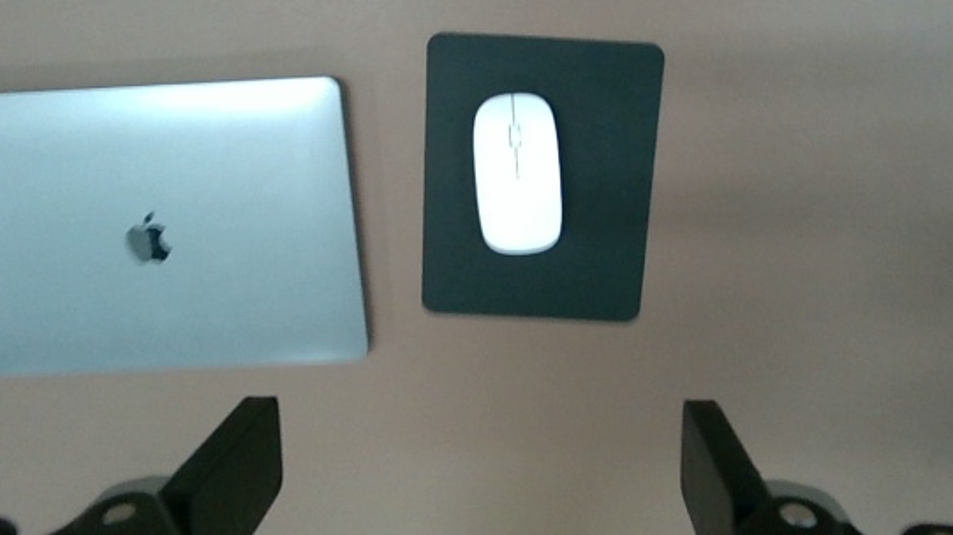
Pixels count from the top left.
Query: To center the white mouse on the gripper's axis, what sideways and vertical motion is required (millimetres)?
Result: That's 4 mm right and 68 mm up.
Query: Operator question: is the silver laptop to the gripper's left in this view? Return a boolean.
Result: true
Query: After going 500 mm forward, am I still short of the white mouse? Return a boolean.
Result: false
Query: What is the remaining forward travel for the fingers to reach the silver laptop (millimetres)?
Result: 326 mm forward.
